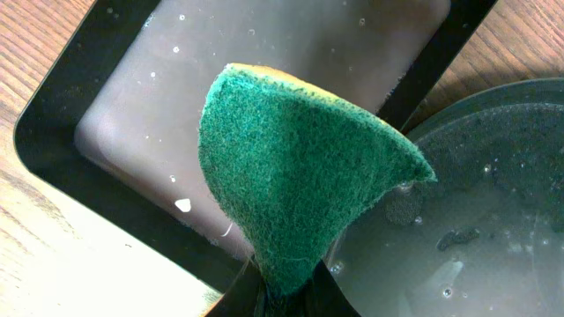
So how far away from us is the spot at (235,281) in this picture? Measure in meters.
0.068
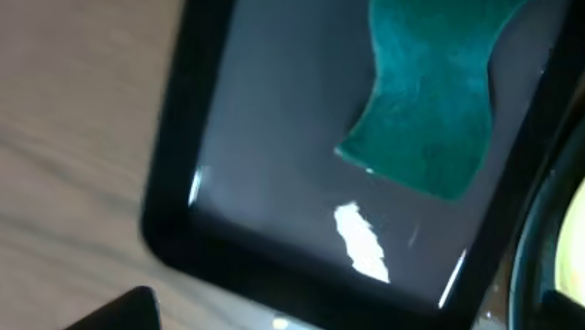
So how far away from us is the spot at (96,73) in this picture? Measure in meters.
0.305
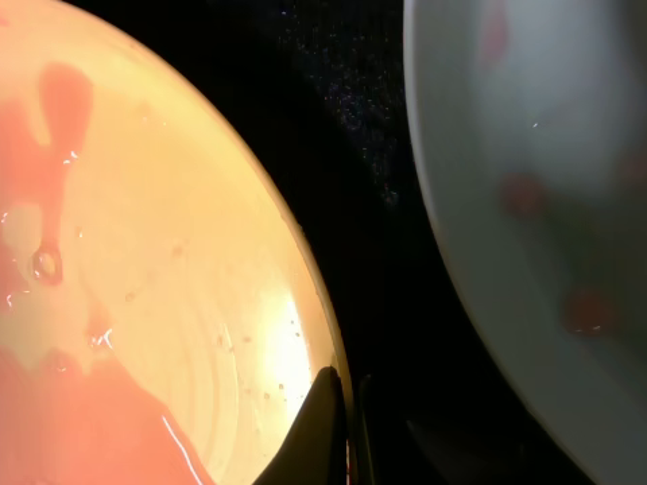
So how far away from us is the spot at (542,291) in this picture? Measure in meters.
0.082
